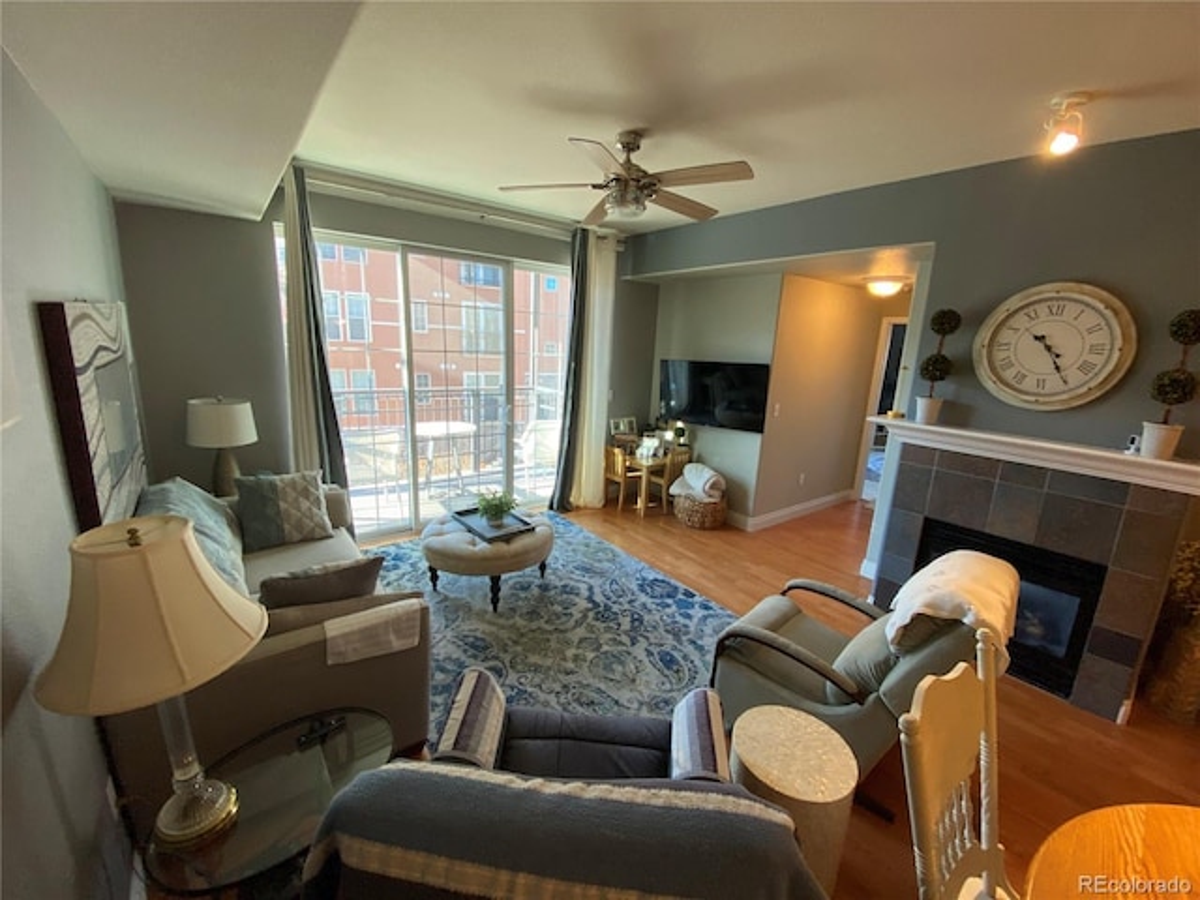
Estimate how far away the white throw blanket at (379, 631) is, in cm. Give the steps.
Opposite edges: (325, 645), (420, 621)
Real size ≈ 33.9 cm
Size in pixels = √((420 - 325)² + (645 - 621)²) = 98 px
Focal length ≈ 480 px
Distance = focal length × real size / size in pixels = 480 × 33.9 / 98 = 166.0 cm
